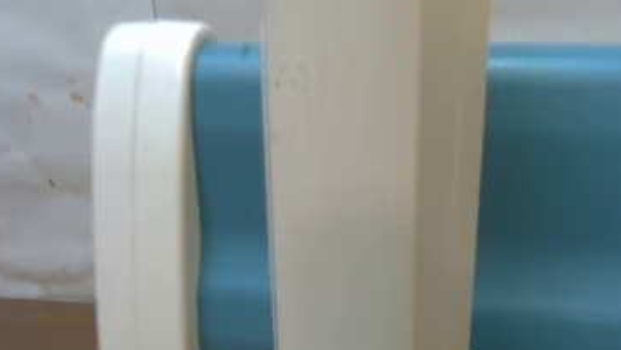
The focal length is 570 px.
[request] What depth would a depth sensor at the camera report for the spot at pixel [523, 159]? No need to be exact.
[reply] 9 cm from the camera.
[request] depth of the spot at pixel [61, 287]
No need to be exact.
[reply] Its depth is about 52 cm.
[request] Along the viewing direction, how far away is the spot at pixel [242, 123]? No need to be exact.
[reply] Approximately 10 cm.
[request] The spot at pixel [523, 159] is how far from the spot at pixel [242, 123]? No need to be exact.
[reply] Approximately 5 cm.
